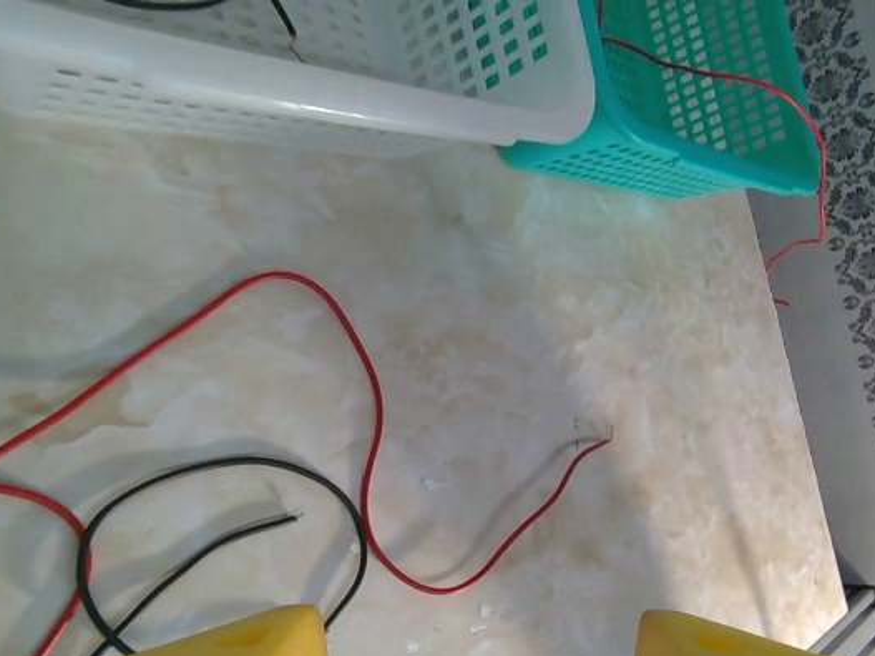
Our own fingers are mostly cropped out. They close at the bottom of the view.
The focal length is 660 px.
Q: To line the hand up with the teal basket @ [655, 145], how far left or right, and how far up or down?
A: right by 8.8 cm, up by 4.5 cm
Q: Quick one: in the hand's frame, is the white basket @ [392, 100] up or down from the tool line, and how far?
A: up by 6.8 cm
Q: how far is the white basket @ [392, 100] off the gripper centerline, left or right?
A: left by 3.0 cm
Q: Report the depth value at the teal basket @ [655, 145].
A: 32.8 cm
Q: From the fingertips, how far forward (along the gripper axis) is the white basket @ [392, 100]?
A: 17.5 cm
